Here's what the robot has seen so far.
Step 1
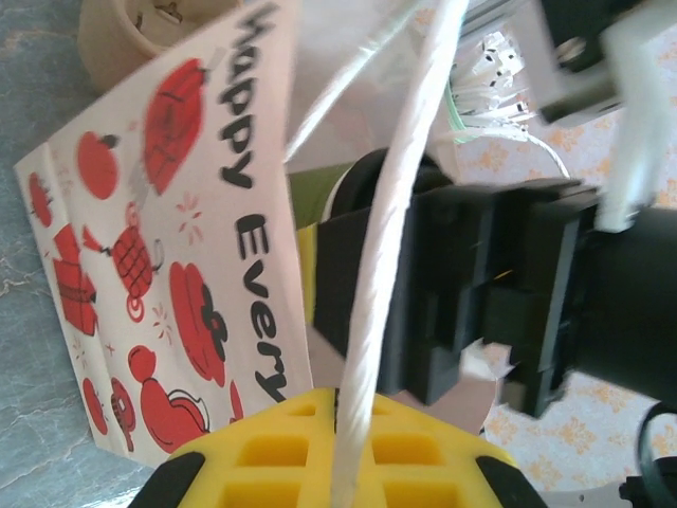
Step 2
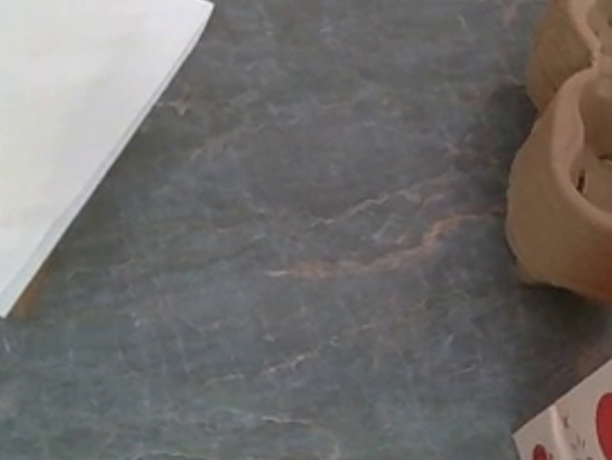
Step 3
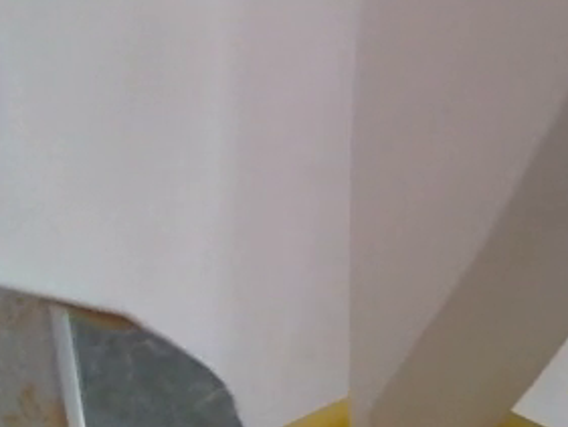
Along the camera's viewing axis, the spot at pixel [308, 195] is eight inches out.
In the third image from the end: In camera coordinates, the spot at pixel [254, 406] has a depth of six inches.
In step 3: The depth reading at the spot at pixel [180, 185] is nine inches.
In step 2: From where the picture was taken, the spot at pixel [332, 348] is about nineteen inches away.
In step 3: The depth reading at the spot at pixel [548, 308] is four inches.
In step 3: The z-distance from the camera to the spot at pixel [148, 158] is nine inches.
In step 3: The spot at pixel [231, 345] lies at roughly nine inches from the camera.
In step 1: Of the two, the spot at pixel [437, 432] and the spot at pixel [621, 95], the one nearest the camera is the spot at pixel [437, 432].
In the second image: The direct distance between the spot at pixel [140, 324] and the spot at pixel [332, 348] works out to four inches.
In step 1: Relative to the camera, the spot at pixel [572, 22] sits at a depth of four inches.
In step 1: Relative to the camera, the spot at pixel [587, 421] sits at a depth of twenty-six inches.
